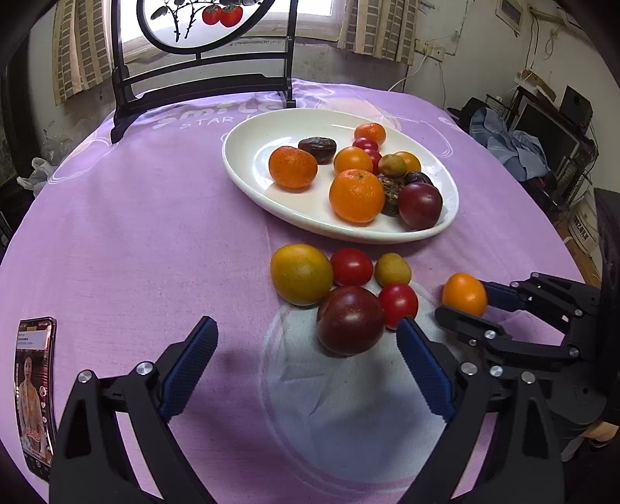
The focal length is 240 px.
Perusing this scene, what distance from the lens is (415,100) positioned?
1.601 feet

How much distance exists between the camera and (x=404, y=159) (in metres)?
0.225

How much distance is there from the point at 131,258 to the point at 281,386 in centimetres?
15.4

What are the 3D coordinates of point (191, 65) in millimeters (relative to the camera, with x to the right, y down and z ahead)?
(-208, -344, 292)

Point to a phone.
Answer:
(35,392)

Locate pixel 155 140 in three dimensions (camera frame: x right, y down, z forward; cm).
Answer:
(-22.6, -17.2, 27.3)

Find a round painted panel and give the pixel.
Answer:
[201,32]

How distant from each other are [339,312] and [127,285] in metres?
0.157

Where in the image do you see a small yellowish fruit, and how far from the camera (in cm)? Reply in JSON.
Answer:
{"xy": [392, 270], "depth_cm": 15.4}

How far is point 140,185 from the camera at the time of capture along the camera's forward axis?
21.3cm

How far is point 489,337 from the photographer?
100 millimetres

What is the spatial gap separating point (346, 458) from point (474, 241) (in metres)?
0.236

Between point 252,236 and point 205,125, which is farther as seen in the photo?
point 205,125

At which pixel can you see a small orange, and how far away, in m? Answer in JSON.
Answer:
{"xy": [464, 294], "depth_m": 0.136}

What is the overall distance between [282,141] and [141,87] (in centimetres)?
101.2

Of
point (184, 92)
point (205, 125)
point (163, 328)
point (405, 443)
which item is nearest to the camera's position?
point (405, 443)

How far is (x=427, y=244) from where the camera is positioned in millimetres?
200

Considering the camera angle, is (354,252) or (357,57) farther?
(357,57)

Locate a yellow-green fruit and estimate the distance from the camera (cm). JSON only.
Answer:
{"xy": [300, 273], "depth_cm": 13.7}

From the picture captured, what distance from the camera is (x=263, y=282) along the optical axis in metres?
0.162

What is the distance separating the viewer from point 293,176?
19.3 centimetres

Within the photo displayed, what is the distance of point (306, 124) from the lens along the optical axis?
291 millimetres

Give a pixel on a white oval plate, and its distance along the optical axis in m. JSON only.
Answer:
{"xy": [248, 155], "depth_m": 0.235}
